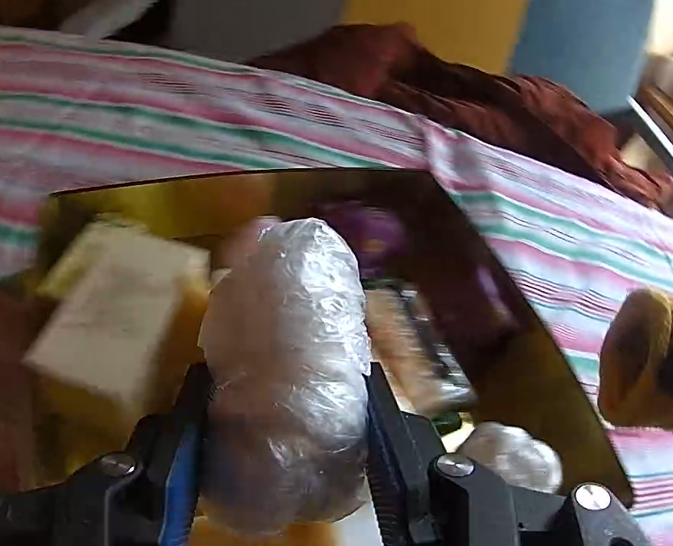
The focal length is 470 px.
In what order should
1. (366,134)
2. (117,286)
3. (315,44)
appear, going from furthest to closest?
(315,44) > (366,134) > (117,286)

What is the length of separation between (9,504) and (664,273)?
601mm

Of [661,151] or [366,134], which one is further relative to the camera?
[661,151]

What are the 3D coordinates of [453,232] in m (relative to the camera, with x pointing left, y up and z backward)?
(-0.082, 0.027, -0.321)

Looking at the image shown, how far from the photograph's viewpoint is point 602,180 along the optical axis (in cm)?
59.3

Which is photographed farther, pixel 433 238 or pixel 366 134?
pixel 366 134

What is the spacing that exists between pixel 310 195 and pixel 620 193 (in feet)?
1.664

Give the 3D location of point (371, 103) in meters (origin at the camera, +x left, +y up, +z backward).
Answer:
(-0.042, 0.191, -0.513)

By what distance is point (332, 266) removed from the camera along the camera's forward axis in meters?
0.121

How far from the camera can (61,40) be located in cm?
47.6

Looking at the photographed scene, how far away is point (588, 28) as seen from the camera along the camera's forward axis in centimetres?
87.0

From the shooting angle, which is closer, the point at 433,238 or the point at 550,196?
the point at 433,238

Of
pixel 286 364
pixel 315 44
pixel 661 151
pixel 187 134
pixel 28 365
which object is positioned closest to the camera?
pixel 286 364

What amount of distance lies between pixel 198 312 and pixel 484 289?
0.169 m

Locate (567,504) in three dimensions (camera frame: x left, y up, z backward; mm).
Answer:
(-43, -42, -72)

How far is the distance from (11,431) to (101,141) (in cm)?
26.3

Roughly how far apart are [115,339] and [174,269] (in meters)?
0.050

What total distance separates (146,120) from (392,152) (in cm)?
23.5

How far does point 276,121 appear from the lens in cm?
43.3

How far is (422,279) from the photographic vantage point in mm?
316

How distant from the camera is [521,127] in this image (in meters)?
0.608

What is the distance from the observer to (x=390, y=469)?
8.6cm

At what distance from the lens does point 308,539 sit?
0.155 meters
